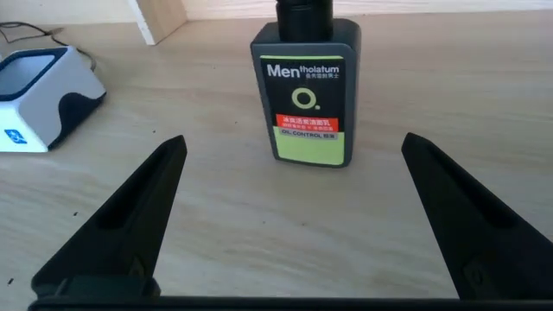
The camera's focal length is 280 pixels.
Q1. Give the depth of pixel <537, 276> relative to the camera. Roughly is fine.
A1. I'd estimate 6 cm.

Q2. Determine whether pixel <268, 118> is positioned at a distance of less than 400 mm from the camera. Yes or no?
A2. yes

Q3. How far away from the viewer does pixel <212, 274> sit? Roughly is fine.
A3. 18 cm or so.

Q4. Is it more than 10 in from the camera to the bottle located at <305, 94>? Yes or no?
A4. no

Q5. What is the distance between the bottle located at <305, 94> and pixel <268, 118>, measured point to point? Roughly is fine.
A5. ~4 cm

